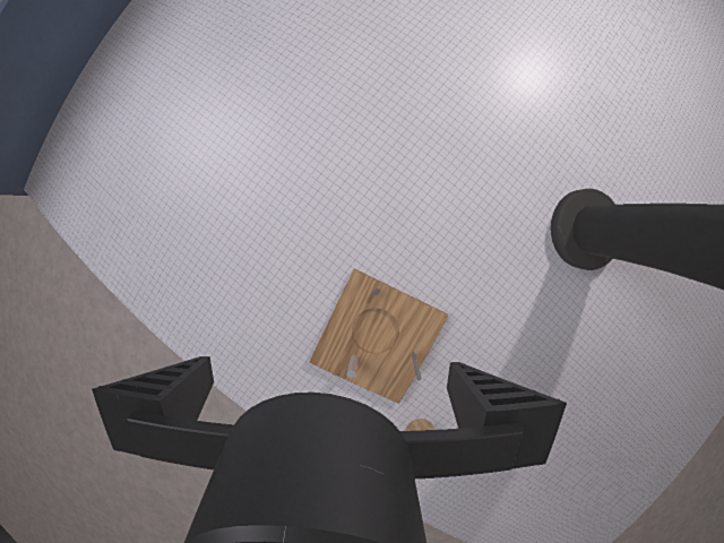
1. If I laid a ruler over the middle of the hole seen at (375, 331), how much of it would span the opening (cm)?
5.0 centimeters
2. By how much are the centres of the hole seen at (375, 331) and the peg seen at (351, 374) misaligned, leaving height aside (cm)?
3.8 centimeters
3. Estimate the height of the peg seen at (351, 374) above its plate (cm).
4.3 centimeters
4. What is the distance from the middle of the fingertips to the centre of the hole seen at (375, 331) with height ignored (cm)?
4.8 centimeters
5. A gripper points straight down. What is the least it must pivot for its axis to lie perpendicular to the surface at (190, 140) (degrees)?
0 degrees
